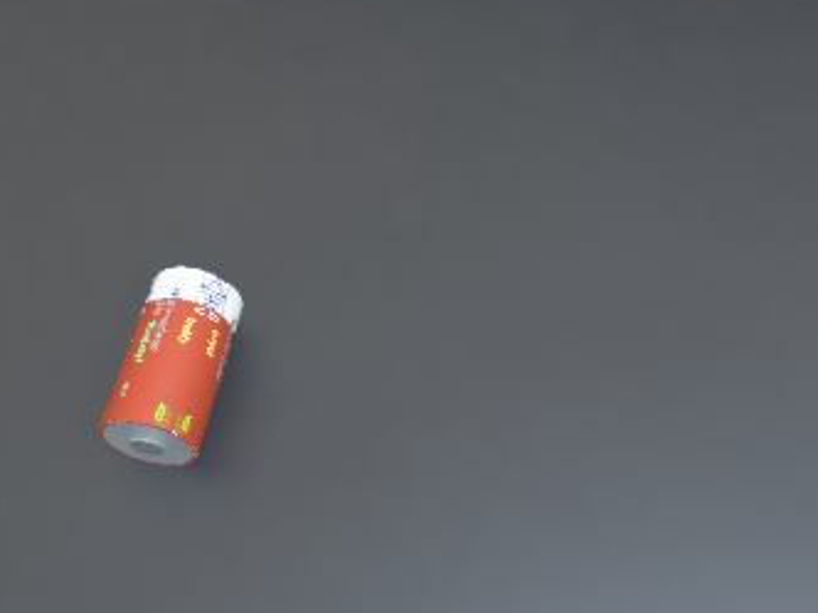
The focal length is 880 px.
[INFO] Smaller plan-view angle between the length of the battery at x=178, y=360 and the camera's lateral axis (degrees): 82
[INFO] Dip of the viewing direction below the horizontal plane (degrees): 55
